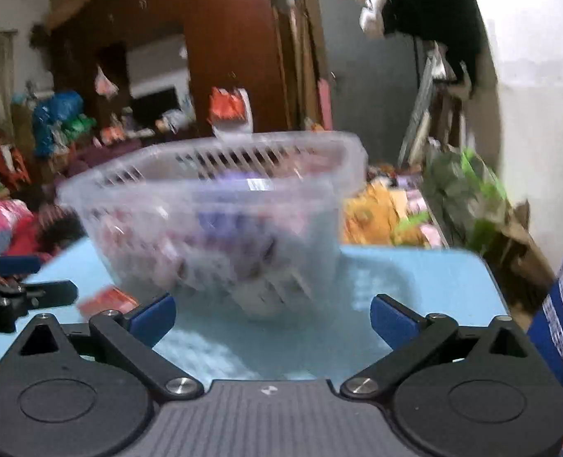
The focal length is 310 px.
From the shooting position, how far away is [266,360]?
0.714 feet

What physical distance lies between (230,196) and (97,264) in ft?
0.99

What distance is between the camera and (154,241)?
8.79 inches

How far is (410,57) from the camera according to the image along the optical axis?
7.022 feet

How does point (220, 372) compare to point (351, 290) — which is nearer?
point (220, 372)

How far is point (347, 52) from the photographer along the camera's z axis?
2.21 m

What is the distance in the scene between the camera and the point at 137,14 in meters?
2.10

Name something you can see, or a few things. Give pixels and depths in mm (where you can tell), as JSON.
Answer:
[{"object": "red packet", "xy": [107, 302]}, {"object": "basket", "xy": [216, 220], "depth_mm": 194}]

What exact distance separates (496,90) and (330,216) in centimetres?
108.3

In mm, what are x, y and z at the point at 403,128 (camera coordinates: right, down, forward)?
(1057, -858, 2395)

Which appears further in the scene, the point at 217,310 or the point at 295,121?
the point at 295,121

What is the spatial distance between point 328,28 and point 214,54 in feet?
3.21

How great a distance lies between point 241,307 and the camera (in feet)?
0.77

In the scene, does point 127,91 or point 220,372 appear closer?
point 220,372

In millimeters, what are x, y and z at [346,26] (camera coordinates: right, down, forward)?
(557, -1674, 2108)

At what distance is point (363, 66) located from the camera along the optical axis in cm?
224.1

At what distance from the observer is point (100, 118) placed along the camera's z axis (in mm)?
2681

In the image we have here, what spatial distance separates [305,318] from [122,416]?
202mm
